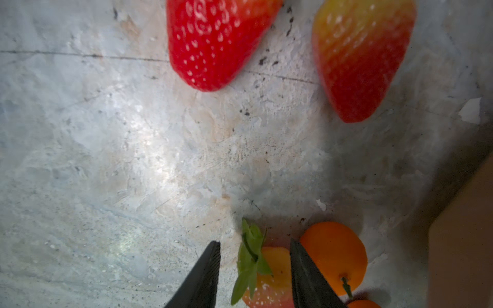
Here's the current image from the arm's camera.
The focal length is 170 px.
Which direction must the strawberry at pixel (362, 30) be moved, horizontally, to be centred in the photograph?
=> left
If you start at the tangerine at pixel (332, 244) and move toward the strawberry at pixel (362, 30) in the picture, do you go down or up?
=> up
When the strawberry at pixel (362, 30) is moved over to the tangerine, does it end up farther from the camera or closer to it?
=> farther
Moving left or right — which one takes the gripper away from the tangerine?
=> left
